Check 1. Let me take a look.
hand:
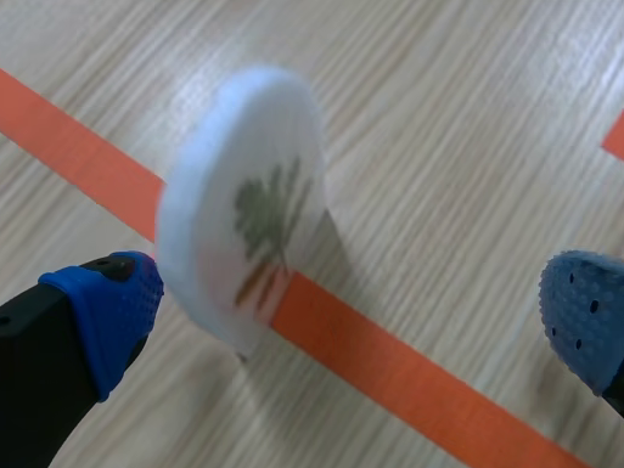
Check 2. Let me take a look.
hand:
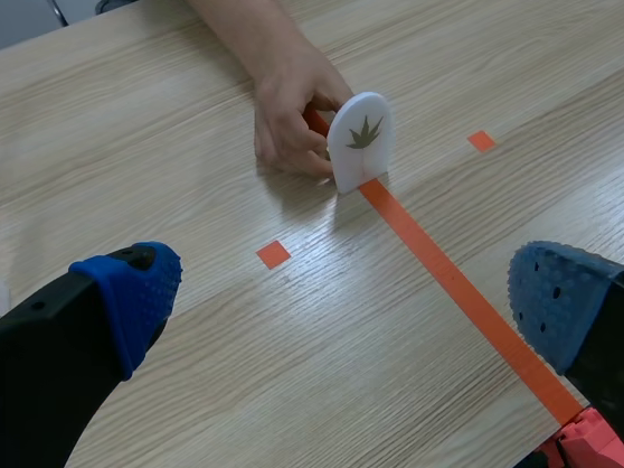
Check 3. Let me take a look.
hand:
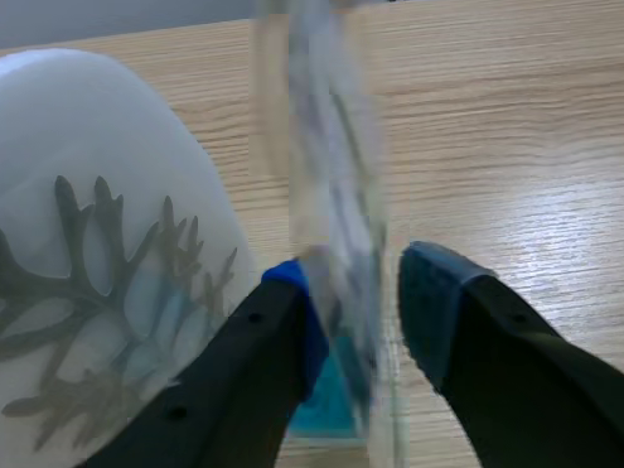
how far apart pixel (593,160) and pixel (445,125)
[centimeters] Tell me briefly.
Roughly 7.4 cm.
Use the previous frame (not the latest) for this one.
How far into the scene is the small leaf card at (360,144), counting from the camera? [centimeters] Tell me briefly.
The small leaf card at (360,144) sits about 33.9 cm away.
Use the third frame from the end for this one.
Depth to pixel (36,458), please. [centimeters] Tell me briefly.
7.7 cm or so.
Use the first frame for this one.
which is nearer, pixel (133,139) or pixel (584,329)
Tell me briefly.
Looks like pixel (584,329).
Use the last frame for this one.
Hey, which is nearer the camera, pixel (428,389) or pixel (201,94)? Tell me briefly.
Closer: pixel (428,389)
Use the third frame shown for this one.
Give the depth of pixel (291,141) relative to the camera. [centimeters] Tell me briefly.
27.1 cm.
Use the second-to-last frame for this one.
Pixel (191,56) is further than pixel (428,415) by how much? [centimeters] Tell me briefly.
Roughly 18.8 cm farther from the camera.
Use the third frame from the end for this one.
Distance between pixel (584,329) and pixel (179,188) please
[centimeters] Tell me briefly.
About 8.4 cm apart.
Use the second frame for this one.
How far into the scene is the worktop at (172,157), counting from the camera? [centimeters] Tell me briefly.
It's roughly 40.4 cm from the lens.
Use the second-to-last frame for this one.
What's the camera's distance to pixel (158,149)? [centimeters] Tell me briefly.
About 41.0 cm from the camera.
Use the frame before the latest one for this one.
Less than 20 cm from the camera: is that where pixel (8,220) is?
no
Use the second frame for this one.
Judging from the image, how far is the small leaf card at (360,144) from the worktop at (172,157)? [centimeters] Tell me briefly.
The distance is about 17.8 cm.
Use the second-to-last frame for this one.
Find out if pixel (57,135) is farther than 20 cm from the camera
yes
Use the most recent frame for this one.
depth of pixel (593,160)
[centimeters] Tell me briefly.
Roughly 23.6 cm from the viewpoint.
